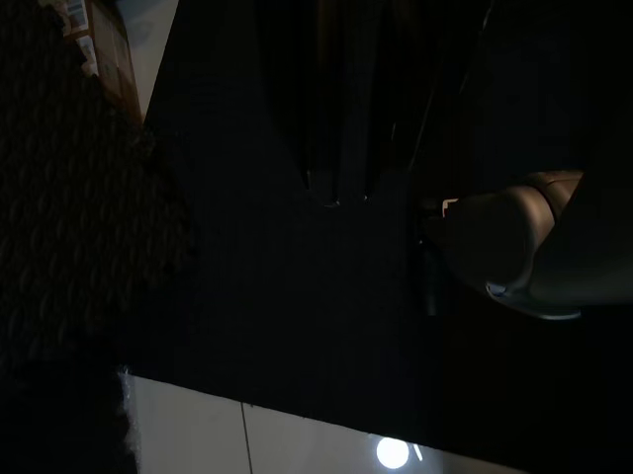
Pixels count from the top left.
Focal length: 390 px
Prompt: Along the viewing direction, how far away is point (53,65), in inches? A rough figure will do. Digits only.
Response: 20

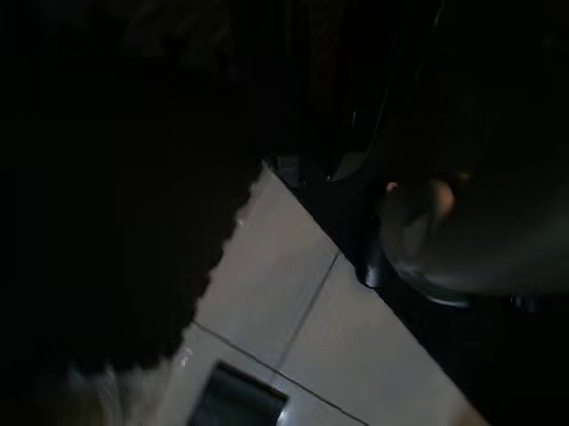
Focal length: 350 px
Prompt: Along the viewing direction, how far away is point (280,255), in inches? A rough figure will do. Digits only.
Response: 24

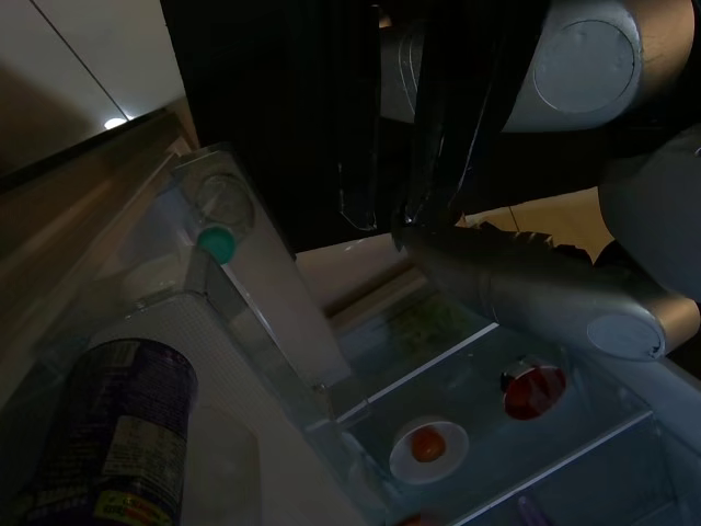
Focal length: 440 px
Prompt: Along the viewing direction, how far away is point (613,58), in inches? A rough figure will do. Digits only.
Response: 11

